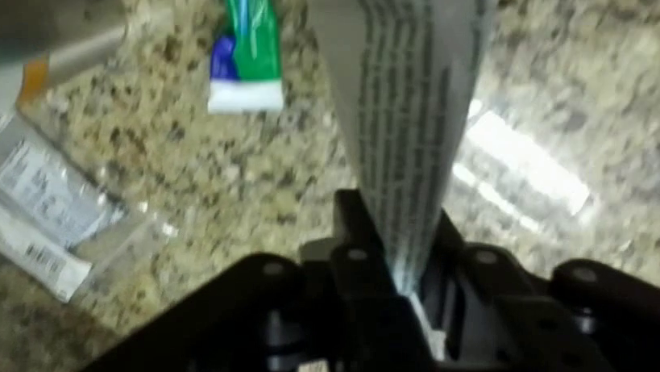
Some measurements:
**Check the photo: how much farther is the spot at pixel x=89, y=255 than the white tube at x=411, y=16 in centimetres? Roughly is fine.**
Depth difference is 21 centimeters.

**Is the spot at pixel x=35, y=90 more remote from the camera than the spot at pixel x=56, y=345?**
No.

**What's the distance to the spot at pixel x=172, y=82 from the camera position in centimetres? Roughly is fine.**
The depth is 31 centimeters.

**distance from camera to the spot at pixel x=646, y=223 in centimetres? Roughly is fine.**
The camera is 31 centimeters from the spot at pixel x=646, y=223.

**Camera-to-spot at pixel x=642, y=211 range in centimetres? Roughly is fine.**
Approximately 31 centimeters.

